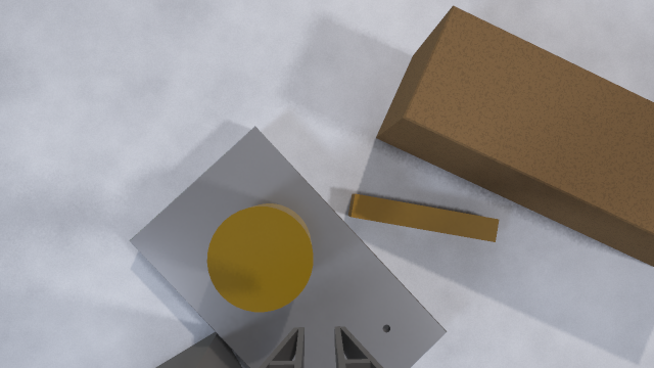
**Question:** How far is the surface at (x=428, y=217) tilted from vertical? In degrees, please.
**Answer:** Roughly 90°.

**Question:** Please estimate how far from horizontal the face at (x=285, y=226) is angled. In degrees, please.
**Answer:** Roughly 0°.

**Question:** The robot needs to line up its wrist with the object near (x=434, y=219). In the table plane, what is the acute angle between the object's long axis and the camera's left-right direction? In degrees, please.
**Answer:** Roughly 10°.

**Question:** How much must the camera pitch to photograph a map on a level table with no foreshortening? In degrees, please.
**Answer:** Roughly 3°.

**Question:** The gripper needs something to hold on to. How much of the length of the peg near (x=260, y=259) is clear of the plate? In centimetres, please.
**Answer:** Roughly 5 centimeters.

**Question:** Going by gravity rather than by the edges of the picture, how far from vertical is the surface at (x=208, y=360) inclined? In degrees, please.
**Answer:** Roughly 0°.

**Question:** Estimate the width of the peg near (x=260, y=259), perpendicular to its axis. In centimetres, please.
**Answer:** Roughly 5 centimeters.

